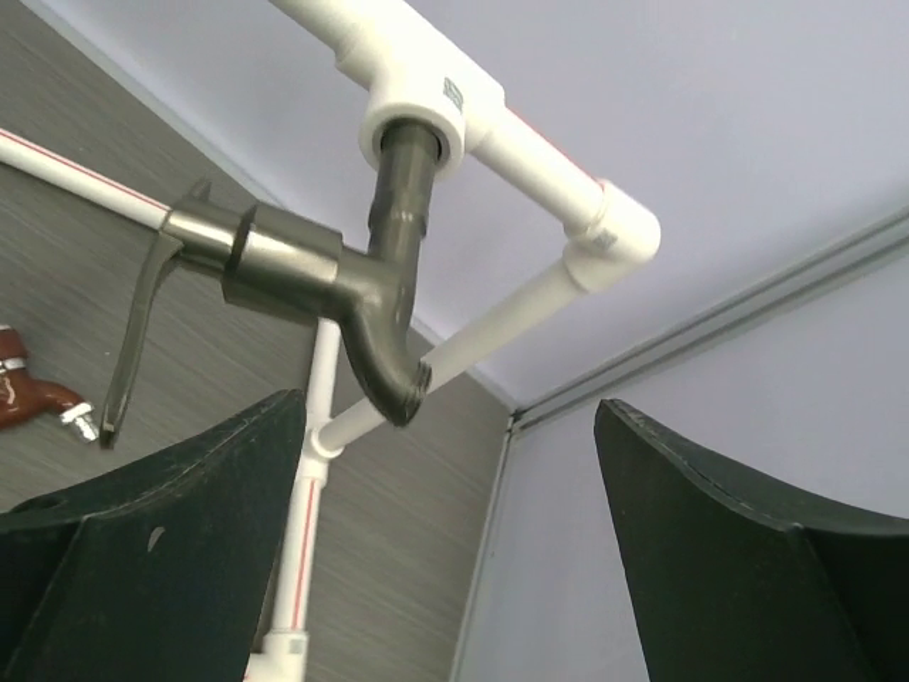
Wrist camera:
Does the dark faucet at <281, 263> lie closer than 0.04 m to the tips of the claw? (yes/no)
no
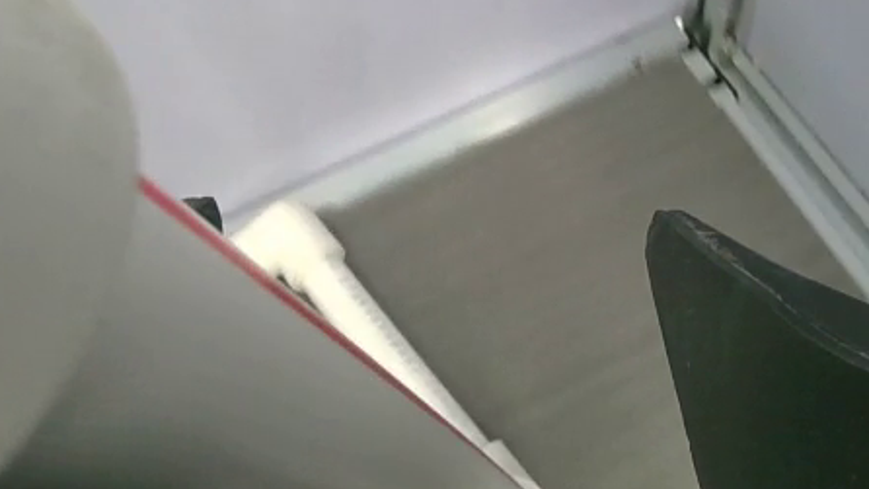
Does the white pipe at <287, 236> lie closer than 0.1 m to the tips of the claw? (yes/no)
no
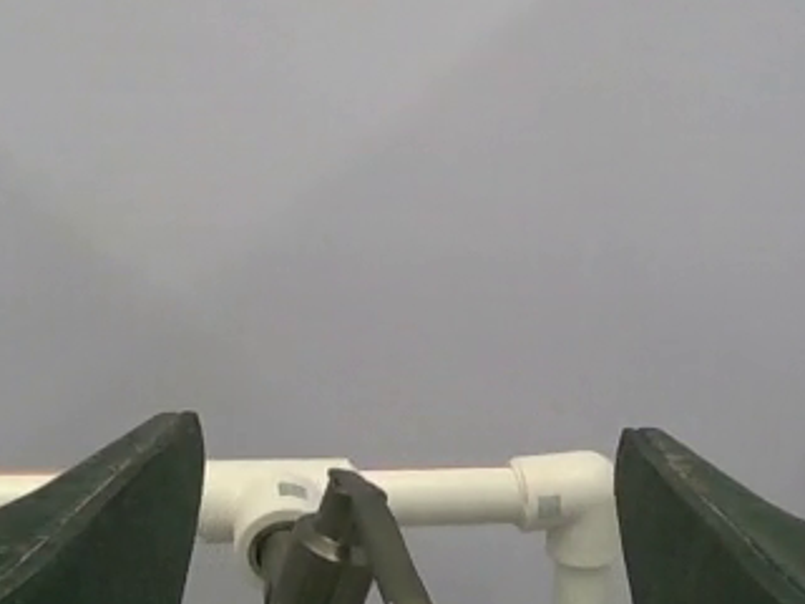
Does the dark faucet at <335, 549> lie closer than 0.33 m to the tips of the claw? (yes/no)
yes
